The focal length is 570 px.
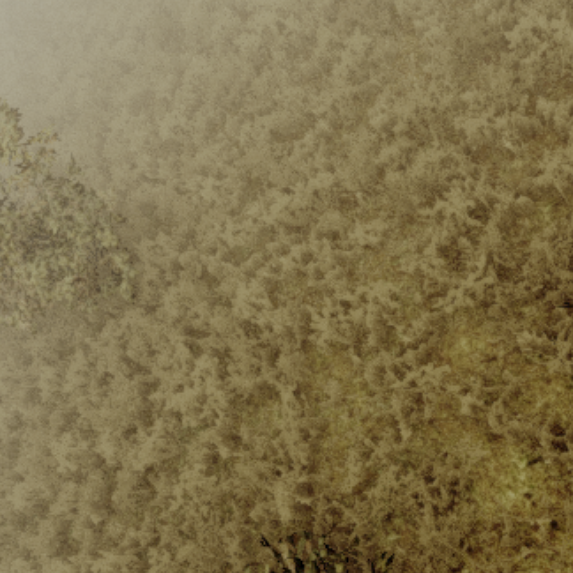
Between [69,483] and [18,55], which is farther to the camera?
[18,55]

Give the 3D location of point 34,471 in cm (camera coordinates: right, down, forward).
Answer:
(-372, 272, 784)

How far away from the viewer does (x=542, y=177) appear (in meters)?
5.69

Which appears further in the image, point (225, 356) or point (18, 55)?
point (18, 55)

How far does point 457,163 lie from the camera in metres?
6.58

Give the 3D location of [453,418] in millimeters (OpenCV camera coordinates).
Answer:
(1552, 1268, 5623)

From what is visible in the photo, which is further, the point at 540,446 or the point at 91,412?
the point at 91,412

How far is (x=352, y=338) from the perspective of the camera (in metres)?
6.41

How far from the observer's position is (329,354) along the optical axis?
6.53 metres

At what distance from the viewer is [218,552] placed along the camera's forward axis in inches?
238

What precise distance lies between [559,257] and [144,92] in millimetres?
7968

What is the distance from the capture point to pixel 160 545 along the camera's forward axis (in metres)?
6.40

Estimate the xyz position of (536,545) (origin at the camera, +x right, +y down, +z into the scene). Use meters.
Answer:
(2.02, 2.14, 4.91)

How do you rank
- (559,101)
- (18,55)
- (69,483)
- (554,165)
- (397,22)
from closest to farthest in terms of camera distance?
1. (554,165)
2. (559,101)
3. (69,483)
4. (397,22)
5. (18,55)

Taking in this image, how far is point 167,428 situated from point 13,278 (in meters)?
3.02

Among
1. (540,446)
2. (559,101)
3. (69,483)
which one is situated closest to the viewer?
(540,446)

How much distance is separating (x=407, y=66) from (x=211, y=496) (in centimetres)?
591

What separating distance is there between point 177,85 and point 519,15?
5626 mm

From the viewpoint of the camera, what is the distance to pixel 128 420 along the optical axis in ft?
23.8

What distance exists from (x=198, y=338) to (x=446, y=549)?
13.1 ft

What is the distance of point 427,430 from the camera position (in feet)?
18.7

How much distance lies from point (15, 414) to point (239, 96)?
20.5ft

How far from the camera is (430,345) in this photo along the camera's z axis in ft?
19.0
